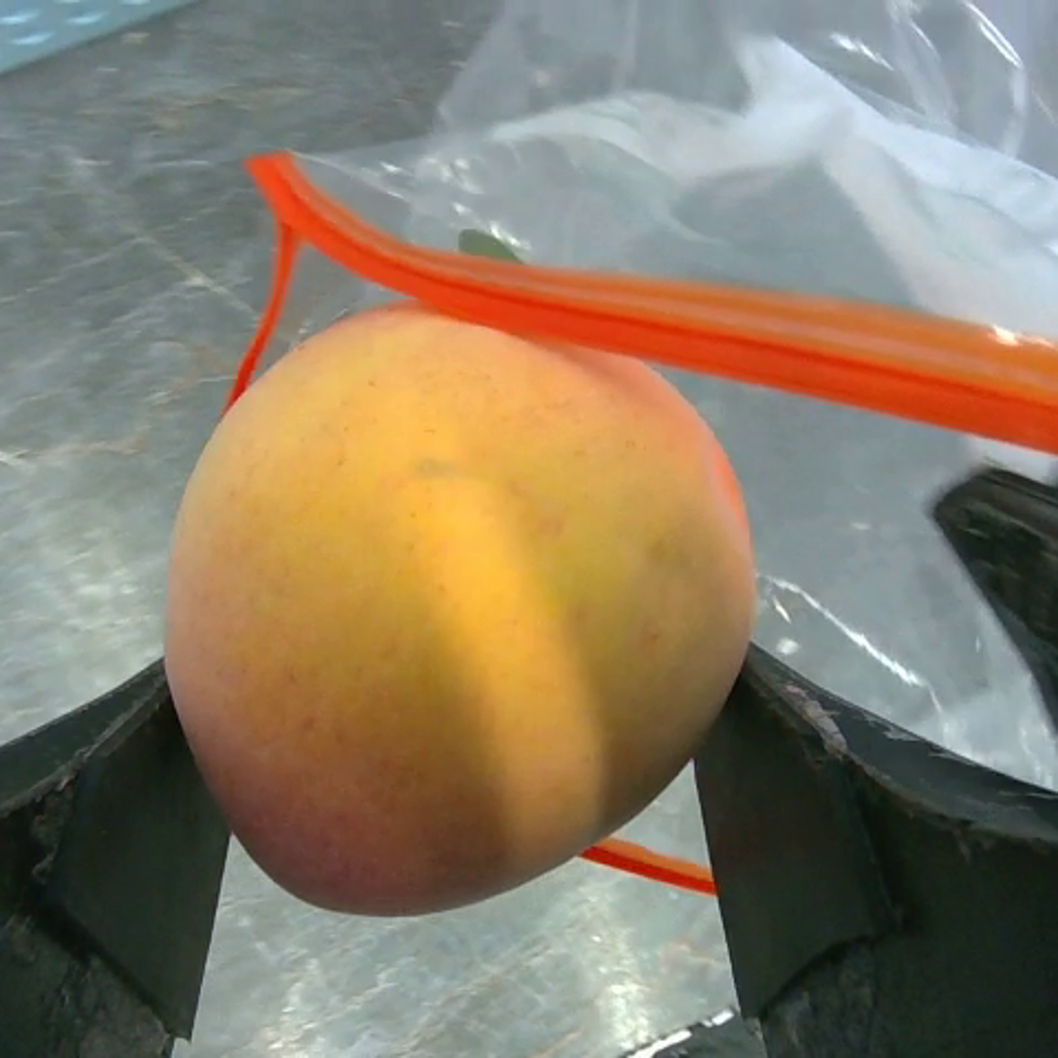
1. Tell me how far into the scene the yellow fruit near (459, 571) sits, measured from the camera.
Relative to the camera, the yellow fruit near (459, 571) sits at a depth of 8.7 centimeters.
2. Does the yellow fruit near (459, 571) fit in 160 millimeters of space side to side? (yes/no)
yes
